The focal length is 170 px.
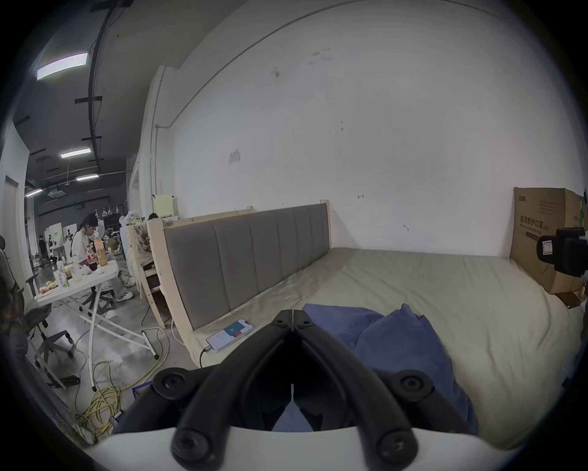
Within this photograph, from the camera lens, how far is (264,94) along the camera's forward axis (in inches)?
57.16

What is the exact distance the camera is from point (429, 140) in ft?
2.71

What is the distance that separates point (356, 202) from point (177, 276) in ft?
3.94

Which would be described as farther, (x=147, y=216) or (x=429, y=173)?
(x=147, y=216)

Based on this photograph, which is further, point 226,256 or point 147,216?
point 147,216

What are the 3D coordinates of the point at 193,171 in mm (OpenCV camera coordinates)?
(-1666, -1070, 2445)

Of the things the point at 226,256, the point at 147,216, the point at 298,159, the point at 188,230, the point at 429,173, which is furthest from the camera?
the point at 147,216

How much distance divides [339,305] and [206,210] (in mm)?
2402

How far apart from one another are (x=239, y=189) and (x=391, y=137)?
1.61 metres

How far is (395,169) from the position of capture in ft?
3.36

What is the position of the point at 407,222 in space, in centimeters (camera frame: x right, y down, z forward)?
(79.3, -9.9, 105.1)

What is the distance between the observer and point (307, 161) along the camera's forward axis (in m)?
1.39

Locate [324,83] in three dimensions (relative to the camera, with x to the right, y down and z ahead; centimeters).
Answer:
(25.8, -131.7, 110.8)

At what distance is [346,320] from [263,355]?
0.50 m

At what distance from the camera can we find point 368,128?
1.05 m

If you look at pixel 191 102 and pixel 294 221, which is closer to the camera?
pixel 294 221

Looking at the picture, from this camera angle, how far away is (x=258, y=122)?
1568mm

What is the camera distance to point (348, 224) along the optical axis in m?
1.31

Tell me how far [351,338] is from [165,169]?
4591mm

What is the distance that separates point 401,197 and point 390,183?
0.409 feet

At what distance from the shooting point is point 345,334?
41.6 cm

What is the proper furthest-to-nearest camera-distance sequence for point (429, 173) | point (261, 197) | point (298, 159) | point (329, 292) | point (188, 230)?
point (261, 197) → point (298, 159) → point (429, 173) → point (329, 292) → point (188, 230)

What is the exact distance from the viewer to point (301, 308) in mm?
597
